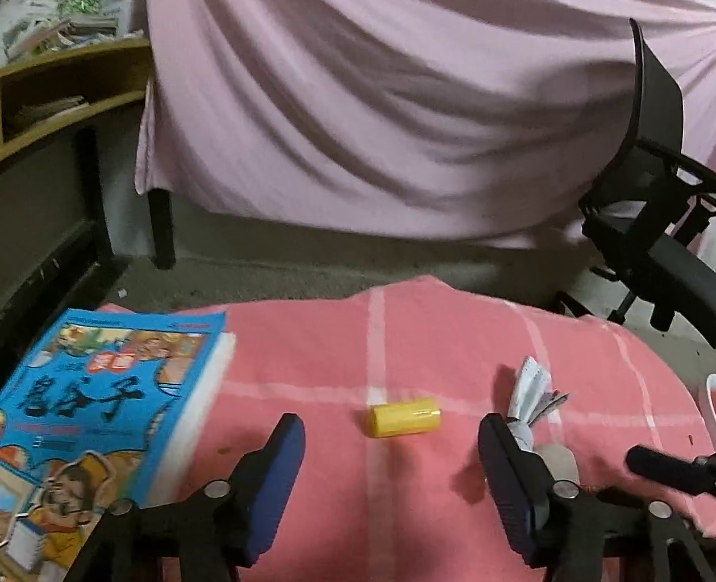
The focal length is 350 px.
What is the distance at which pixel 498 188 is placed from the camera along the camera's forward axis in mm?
852

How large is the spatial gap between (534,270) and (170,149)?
3.754 ft

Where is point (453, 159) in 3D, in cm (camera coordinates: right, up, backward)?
(23.1, 33.6, -81.1)

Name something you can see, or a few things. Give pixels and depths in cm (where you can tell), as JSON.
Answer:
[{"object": "blue picture book", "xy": [80, 437]}, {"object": "pink checked tablecloth", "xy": [375, 517], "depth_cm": 11.2}, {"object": "small yellow cap", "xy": [402, 418], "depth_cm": 14.1}, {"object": "black office chair", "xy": [665, 221], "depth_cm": 43.1}]

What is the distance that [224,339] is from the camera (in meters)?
0.18

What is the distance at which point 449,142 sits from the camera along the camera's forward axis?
78.5 cm

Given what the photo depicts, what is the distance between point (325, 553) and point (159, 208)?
1.06 m

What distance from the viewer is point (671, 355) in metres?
1.09

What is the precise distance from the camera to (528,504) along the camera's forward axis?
62 millimetres

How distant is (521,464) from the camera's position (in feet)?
0.25

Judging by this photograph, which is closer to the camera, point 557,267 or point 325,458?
point 325,458

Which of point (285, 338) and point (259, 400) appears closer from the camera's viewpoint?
point (259, 400)

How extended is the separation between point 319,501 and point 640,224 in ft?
2.18

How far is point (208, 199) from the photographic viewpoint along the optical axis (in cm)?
81.4

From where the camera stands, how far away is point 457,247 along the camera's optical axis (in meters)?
1.03

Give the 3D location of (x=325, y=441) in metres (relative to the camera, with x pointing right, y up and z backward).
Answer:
(-0.015, -0.064, -0.139)

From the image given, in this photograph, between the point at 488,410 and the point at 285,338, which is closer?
the point at 488,410

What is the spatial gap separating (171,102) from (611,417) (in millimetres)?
929
